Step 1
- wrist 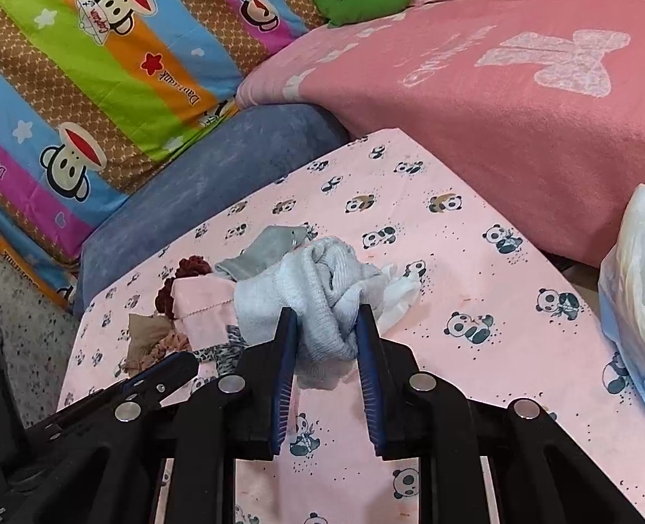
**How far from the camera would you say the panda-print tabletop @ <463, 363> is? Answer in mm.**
It's about 214 mm away.

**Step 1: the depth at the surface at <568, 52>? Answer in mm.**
Roughly 325 mm from the viewpoint.

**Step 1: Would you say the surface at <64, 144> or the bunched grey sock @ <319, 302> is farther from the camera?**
The surface at <64, 144> is more distant.

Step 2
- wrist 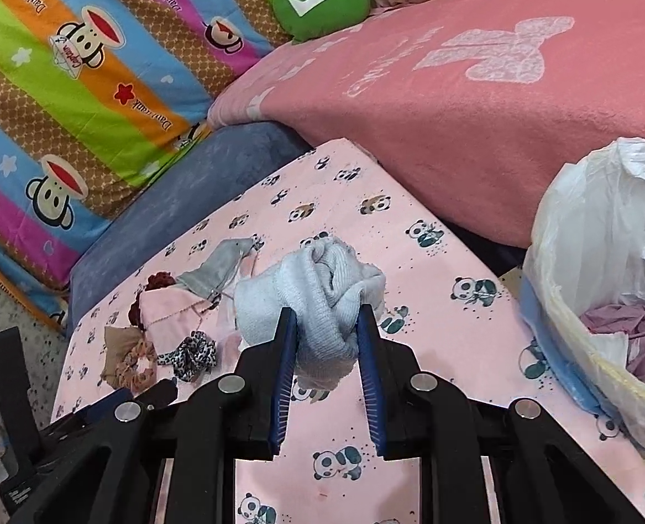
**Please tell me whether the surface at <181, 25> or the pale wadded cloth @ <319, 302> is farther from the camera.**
The surface at <181, 25>, by depth.

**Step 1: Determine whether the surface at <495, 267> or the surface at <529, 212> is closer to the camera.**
The surface at <495, 267>.

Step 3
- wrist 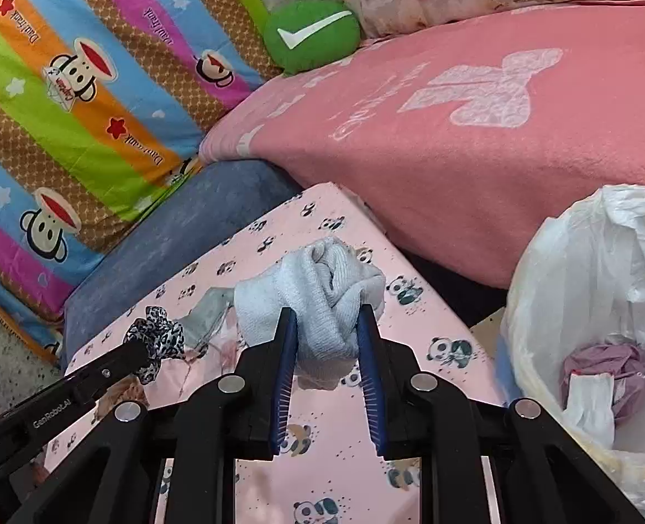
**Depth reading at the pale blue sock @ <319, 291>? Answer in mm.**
About 118 mm from the camera.

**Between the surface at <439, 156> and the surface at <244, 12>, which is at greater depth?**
That's the surface at <244, 12>.

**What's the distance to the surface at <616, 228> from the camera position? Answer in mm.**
About 214 mm from the camera.

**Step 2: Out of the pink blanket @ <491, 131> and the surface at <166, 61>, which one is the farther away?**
the surface at <166, 61>

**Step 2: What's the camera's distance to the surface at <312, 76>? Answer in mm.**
I'd say 663 mm.

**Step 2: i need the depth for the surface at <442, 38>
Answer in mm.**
Close to 485 mm.

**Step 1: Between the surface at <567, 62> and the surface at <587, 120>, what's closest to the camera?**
Looks like the surface at <587, 120>.

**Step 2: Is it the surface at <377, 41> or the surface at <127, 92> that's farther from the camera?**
Farther: the surface at <127, 92>

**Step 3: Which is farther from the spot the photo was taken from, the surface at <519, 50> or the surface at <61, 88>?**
It's the surface at <61, 88>.

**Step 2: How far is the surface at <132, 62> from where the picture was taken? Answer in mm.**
Estimated at 763 mm.

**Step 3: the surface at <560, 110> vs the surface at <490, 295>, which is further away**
That would be the surface at <490, 295>.

